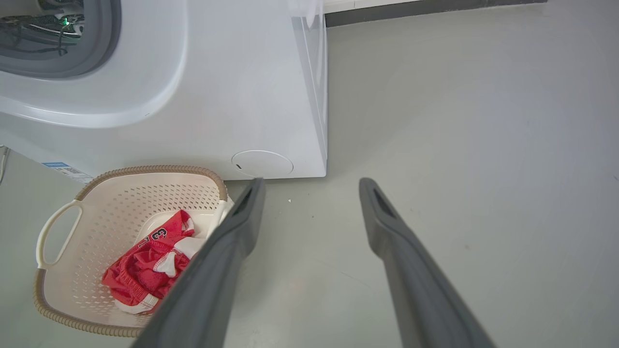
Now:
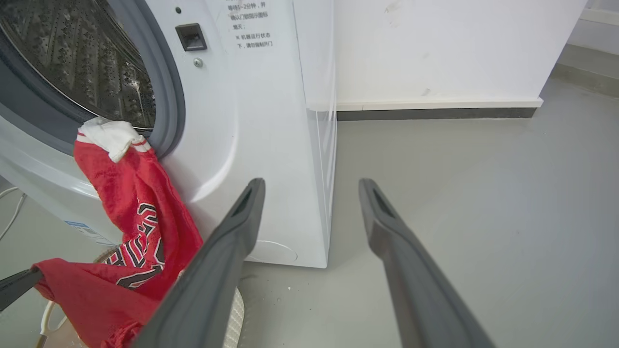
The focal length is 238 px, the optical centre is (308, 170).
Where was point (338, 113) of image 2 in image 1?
[327, 16]
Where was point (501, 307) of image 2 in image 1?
[508, 196]
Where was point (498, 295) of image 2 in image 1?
[505, 185]
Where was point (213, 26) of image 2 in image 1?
out of view
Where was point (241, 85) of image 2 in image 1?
out of view
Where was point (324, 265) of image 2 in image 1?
[323, 173]
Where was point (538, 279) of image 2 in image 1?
[548, 167]
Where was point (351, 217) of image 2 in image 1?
[348, 127]
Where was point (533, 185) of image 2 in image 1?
[546, 74]
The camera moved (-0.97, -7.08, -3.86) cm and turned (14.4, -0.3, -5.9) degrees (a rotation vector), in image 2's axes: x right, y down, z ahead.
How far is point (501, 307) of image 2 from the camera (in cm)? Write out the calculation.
Same point in image 1: (508, 196)
Lens distortion: too large to triangulate
Depth by eye ≈ 43.3 cm
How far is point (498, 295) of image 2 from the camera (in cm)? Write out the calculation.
Same point in image 1: (505, 185)
Lens distortion: too large to triangulate
Depth by eye ≈ 44.9 cm
